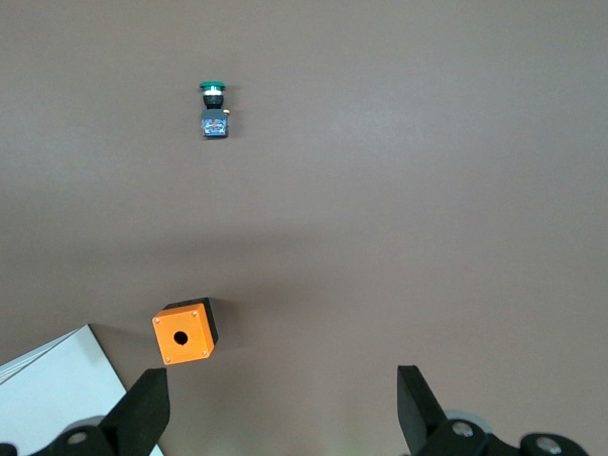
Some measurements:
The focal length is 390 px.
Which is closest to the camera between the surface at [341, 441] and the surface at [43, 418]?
the surface at [43, 418]
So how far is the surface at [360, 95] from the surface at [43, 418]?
24.5 inches
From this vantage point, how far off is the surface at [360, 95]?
23.5 inches
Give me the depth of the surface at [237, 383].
26.6 inches
